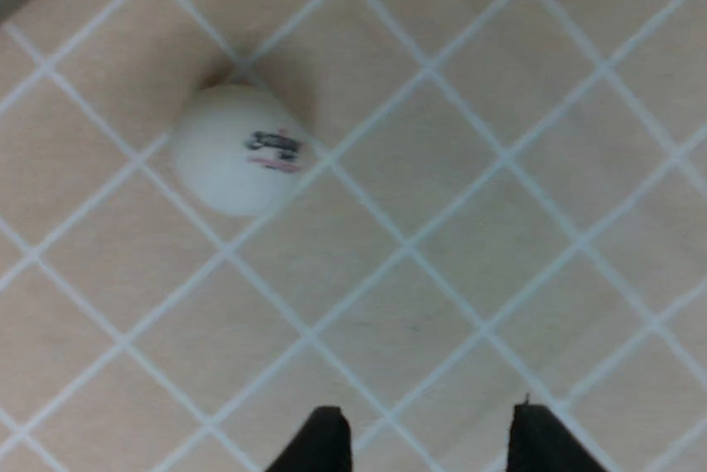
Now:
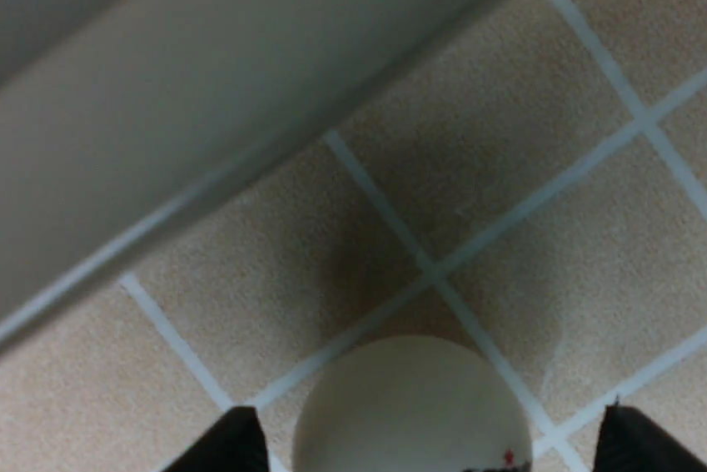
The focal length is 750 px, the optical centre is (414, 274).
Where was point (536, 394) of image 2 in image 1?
[321, 133]
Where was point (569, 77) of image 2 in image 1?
out of view
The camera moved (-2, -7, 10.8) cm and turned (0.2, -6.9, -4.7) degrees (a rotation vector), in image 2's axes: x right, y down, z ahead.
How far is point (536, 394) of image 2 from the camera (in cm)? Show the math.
In image 1: (321, 133)
Lens distortion: small
With the camera's turn undone = (321, 133) rotated by (-0.2, 6.9, 4.7) degrees = (423, 133)
Shift in y = 133 - 394 = -261 px
Pixels from centre = 133 - 274 = -141 px
Depth = (focal length * move down - pixels from centre * move ahead) / shift = (750 * (-7) - (-141) * 10.8) / (-261) = (-5250 - (-1522.8)) / (-261) = -3727.2 / (-261) = 14.3 cm
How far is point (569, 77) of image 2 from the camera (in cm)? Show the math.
In image 1: out of view, so can't triangulate
Depth: about 13.7 cm
